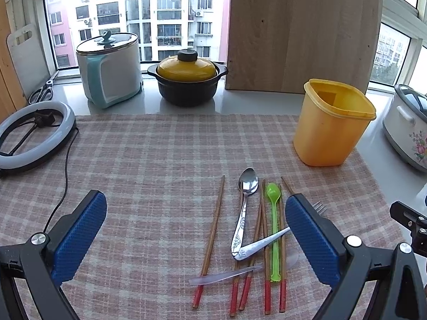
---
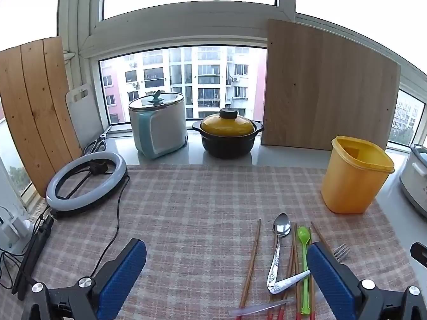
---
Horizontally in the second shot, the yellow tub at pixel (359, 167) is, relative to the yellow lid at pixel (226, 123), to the right.
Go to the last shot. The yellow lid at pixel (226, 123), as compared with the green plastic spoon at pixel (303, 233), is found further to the left in the image.
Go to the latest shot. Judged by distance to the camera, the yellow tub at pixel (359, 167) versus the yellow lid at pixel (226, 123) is closer.
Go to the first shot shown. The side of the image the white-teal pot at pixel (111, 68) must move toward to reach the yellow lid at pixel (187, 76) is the right.
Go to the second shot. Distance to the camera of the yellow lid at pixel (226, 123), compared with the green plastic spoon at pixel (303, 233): farther.
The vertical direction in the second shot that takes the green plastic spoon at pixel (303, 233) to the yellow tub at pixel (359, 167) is up.
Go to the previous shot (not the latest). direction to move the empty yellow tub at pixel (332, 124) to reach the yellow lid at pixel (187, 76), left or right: left
